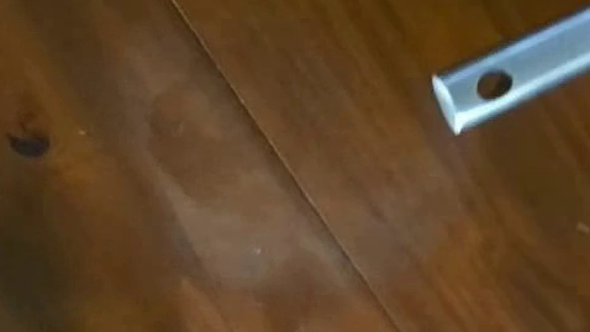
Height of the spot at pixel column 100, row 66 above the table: 0.0cm.
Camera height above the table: 45.1cm.
